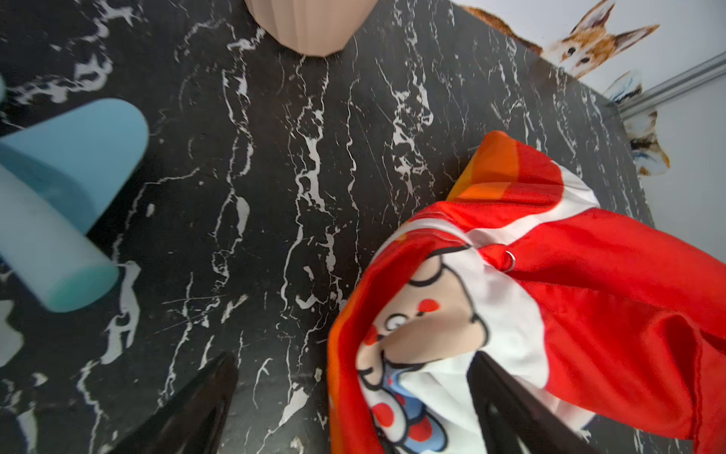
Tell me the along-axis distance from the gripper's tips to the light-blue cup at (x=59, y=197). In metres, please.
0.067 metres.
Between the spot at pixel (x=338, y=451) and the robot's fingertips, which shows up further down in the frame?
The spot at pixel (x=338, y=451).
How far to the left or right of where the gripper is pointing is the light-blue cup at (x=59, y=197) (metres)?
Left by 0.162 metres.
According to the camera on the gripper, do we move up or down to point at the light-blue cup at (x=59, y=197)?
Up.
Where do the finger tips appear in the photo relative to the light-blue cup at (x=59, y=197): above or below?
Below.
